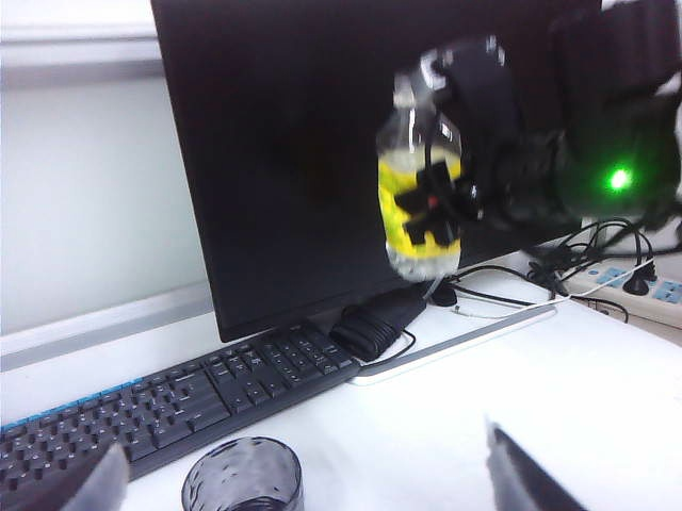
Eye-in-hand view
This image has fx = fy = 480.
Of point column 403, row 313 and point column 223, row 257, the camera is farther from point column 403, row 313.
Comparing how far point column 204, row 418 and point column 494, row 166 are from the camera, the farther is point column 204, row 418.
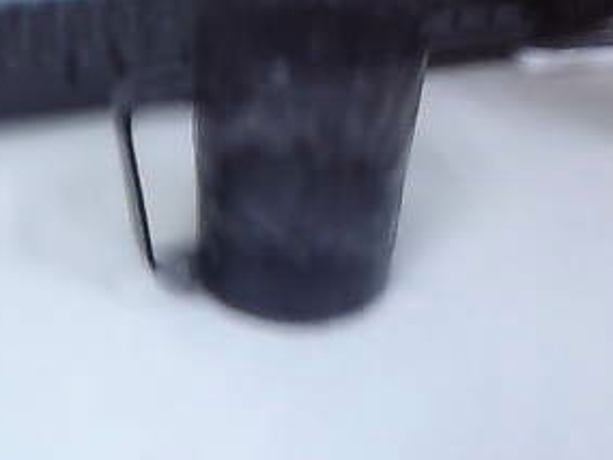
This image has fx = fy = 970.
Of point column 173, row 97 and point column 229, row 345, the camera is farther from point column 173, row 97.
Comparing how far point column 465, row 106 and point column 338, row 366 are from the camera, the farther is point column 465, row 106.
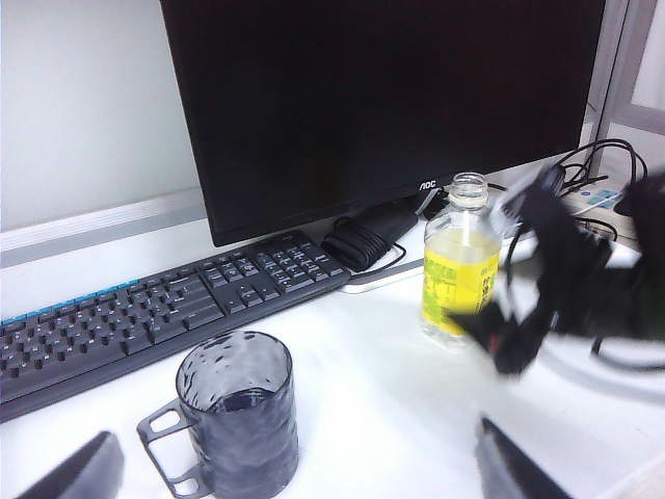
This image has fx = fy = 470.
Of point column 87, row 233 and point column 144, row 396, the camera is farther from point column 87, row 233.
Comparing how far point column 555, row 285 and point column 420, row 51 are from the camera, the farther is point column 420, row 51.
